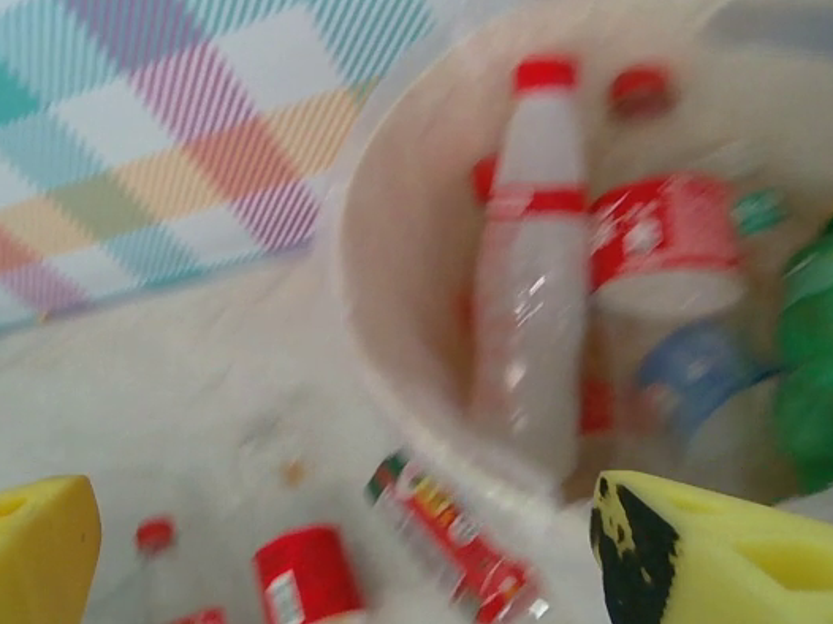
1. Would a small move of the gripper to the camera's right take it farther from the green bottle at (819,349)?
no
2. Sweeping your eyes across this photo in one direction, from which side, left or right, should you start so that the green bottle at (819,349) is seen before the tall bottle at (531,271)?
right
